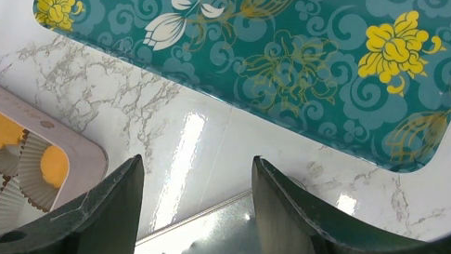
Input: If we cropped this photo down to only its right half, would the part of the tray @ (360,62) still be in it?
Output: Yes
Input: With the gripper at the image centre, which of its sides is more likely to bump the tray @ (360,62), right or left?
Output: Right
